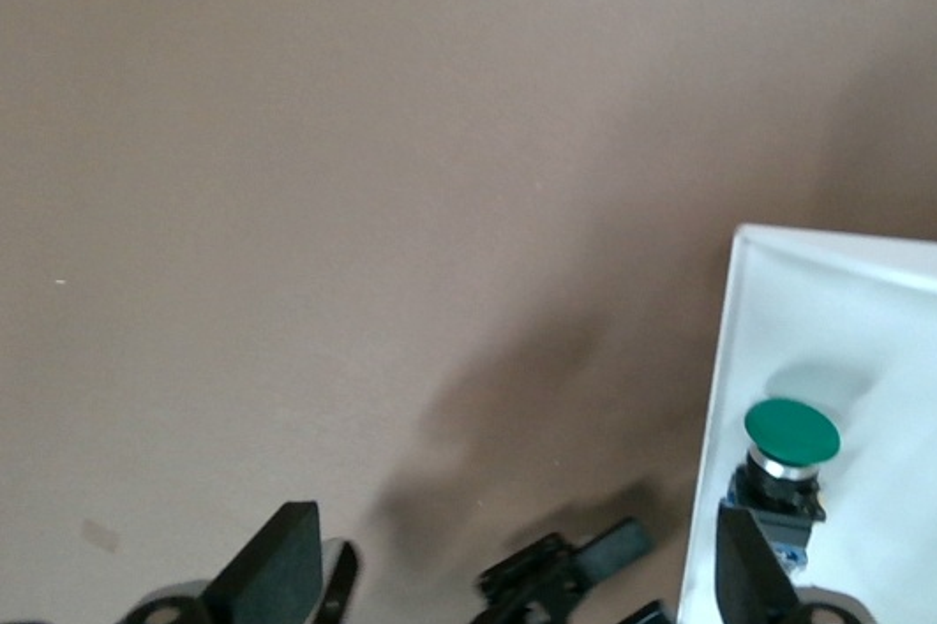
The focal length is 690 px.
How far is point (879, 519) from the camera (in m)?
0.30
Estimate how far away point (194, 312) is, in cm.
43.1
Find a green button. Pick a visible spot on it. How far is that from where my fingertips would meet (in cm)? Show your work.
Where the fingertips would meet: pixel (524, 524), depth ≈ 16.4 cm
Green button: pixel (786, 459), depth ≈ 27.1 cm
Ahead = object depth − fingertip depth = 27.1 − 16.4 = 10.7 cm
Right of the fingertips ≈ 9.7 cm
Down from the fingertips ≈ 1.3 cm
Total distance = √(ahead² + right² + down²) = √(10.7² + 9.7² + 1.3²) = 14.5 cm
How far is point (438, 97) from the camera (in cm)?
35.4
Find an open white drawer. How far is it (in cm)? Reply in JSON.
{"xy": [918, 362], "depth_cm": 26.7}
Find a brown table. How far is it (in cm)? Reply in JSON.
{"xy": [353, 115], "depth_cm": 36.6}
